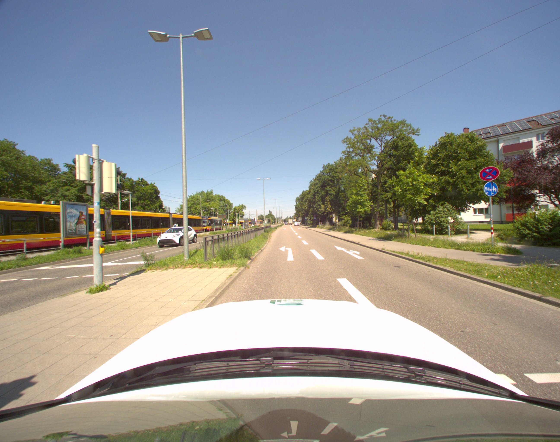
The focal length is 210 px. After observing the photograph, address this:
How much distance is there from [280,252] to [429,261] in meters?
6.23

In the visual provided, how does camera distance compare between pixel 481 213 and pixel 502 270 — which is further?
pixel 481 213

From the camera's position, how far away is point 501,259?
6.99 meters

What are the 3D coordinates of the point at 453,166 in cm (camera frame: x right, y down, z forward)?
(1588, -492, 1966)

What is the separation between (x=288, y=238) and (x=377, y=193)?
15.2 m

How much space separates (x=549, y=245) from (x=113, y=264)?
19.3 meters

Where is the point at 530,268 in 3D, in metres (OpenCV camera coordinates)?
(5.99, 1.16, 5.08)

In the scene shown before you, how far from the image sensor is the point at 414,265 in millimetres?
7025

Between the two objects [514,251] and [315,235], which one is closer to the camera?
[514,251]

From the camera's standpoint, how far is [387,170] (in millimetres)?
31335

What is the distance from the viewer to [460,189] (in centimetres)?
1893

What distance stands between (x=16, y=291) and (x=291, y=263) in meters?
7.71

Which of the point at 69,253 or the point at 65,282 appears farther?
the point at 69,253

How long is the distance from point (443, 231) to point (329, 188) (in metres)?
33.4

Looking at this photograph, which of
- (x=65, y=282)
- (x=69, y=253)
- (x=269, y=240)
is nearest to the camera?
(x=65, y=282)

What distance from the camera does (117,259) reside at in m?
10.8

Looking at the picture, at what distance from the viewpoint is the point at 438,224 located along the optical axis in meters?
18.5

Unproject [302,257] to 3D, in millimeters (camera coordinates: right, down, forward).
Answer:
(814, 1621, 9034)

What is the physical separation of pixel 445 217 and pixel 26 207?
3159cm

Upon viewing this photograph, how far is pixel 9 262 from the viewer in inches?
348

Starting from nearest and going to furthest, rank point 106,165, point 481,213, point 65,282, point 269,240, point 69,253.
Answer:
point 106,165 < point 65,282 < point 69,253 < point 269,240 < point 481,213

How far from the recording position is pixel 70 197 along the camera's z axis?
1609 inches

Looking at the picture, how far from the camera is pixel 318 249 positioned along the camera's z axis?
11605mm
